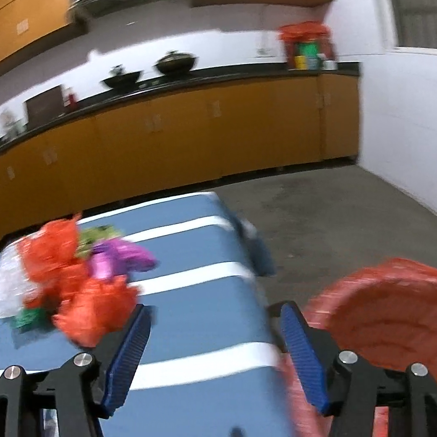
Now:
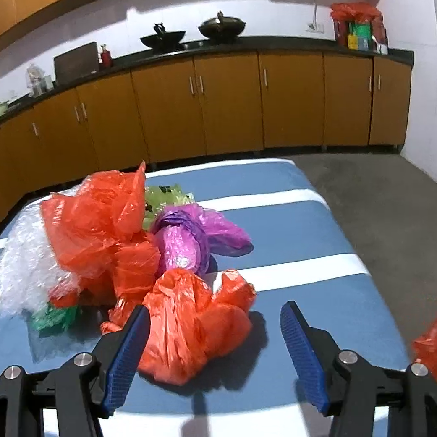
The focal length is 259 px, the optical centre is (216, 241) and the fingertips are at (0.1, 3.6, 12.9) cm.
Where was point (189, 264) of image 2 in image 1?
[106, 277]
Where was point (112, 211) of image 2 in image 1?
[56, 246]
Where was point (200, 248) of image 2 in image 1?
[114, 266]
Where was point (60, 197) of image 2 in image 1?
[27, 238]
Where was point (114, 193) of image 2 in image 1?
[57, 235]
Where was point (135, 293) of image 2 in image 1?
[72, 295]
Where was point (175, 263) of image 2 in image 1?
[97, 276]
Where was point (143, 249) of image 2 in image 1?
[77, 268]
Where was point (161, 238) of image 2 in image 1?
[91, 261]
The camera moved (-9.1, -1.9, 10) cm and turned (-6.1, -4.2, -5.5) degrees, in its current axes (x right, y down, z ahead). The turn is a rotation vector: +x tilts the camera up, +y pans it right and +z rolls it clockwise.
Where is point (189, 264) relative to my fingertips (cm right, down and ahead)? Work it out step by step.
In image 1: (106, 277)
Lens distortion: too large to triangulate
Estimated depth ≈ 19.5 cm
Right of the camera = (x − centre x) × depth / focal length = (189 − 216) × 19.5 / 259 = -2.0 cm
Down from the camera = (y − centre y) × depth / focal length = (264 − 241) × 19.5 / 259 = 1.7 cm
From the fingertips = (right, down, depth) − fingertips = (-2.0, 1.7, 19.5) − (0.1, 3.6, 12.9) = (-2.1, -1.9, 6.6) cm
Between the fingers? no
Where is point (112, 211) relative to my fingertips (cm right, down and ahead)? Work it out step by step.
In image 1: (56, 246)
Lens distortion: too large to triangulate
Estimated depth ≈ 17.6 cm
Right of the camera ≈ -7.5 cm
Down from the camera ≈ -2.2 cm
From the fingertips = (right, down, depth) − fingertips = (-7.5, -2.2, 17.6) − (0.1, 3.6, 12.9) = (-7.6, -5.8, 4.7) cm
Between the fingers? no
